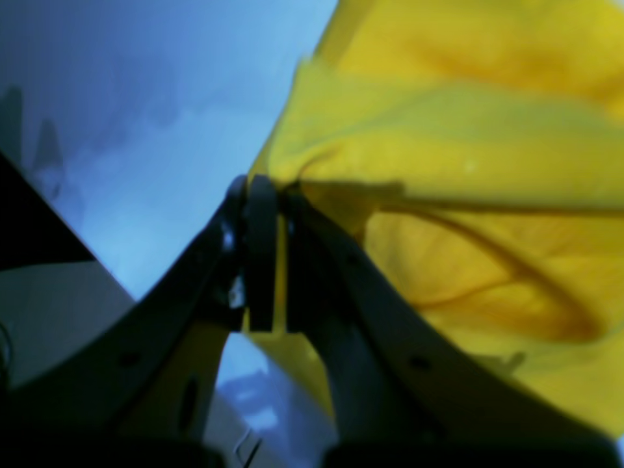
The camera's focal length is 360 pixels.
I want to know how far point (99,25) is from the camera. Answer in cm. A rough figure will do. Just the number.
25
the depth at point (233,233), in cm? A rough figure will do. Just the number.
9
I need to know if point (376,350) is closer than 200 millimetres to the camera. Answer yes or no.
Yes
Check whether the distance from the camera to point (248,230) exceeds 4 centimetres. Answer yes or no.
Yes
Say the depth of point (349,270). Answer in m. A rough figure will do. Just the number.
0.08
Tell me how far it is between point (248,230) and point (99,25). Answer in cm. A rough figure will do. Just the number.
26
